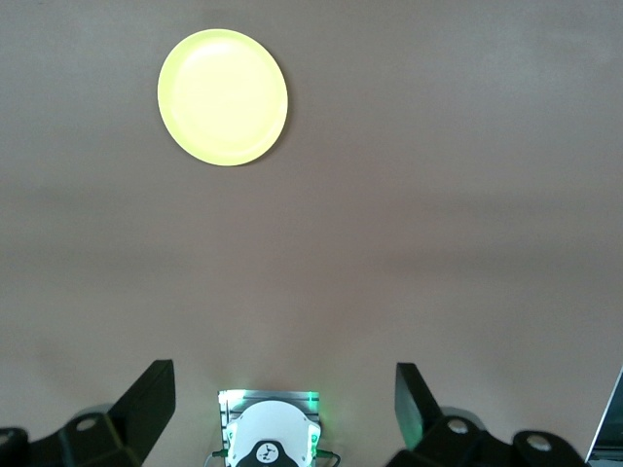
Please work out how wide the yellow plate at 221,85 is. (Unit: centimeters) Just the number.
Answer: 19
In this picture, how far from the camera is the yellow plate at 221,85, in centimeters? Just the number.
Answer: 54
